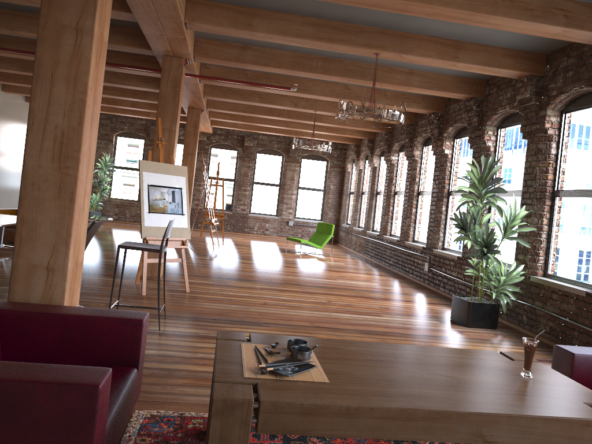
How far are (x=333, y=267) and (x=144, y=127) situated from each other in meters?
8.63

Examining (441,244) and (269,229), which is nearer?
(441,244)

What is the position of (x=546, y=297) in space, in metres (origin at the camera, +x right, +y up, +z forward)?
(2.85, -1.13, 5.82)

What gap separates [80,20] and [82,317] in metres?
1.56

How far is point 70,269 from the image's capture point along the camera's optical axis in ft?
9.13

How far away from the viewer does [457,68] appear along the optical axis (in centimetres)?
635

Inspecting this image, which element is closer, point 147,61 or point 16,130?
point 147,61

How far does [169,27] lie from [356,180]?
991cm

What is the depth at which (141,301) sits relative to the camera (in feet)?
18.4

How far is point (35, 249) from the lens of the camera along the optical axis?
8.96 ft

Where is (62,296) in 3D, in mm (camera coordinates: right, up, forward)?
(-1256, -529, 2751)

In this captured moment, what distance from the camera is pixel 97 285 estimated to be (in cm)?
619

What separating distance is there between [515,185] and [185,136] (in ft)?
23.4

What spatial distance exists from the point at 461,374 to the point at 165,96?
19.0 feet

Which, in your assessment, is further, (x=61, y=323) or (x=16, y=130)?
(x=16, y=130)

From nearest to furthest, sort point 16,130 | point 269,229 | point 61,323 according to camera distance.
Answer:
point 61,323 → point 16,130 → point 269,229

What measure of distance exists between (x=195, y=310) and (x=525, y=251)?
4034mm

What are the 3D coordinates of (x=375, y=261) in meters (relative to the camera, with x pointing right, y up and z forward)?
(1.91, -1.52, 12.33)

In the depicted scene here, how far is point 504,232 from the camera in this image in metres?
6.06

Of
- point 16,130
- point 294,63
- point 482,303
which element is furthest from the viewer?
point 16,130

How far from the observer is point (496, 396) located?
7.06ft

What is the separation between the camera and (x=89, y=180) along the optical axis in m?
2.98

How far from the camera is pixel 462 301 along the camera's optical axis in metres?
6.23
